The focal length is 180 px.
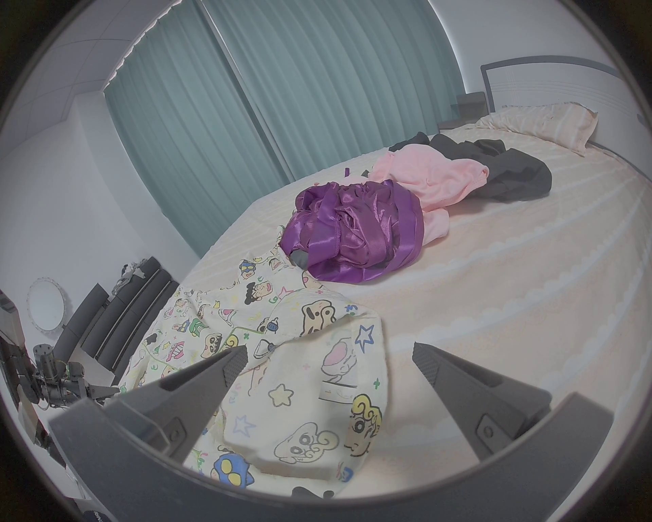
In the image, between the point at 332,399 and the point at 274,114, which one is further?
the point at 274,114

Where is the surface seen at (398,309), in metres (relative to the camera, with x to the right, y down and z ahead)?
(0.071, 0.047, 0.162)

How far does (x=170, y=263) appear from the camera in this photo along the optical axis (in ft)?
5.14

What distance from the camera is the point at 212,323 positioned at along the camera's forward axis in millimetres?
259

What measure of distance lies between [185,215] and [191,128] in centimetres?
94.8

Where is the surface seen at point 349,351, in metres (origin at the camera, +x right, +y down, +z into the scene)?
(0.021, 0.082, 0.148)

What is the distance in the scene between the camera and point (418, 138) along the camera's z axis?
1.081 ft

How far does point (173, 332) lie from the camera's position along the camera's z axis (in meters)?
0.29

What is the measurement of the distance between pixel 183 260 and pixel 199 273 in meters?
1.75

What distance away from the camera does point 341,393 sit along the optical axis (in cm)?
12.1

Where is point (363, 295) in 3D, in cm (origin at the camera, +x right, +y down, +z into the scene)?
(4.2, 3.8, 19.1)

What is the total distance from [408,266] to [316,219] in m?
0.15

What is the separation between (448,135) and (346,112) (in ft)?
2.56

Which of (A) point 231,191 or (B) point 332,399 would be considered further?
(A) point 231,191

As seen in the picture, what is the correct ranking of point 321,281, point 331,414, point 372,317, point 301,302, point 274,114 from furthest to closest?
point 274,114, point 321,281, point 301,302, point 372,317, point 331,414

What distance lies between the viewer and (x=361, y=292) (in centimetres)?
19.6

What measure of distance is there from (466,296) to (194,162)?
206.4 centimetres

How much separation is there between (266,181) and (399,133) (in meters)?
1.21

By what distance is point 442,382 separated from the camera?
0.06m

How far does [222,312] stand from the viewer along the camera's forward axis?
0.860 ft

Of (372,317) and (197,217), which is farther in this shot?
(197,217)

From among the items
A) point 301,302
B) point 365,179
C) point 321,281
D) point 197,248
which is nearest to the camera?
point 301,302

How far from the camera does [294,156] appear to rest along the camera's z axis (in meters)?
1.29
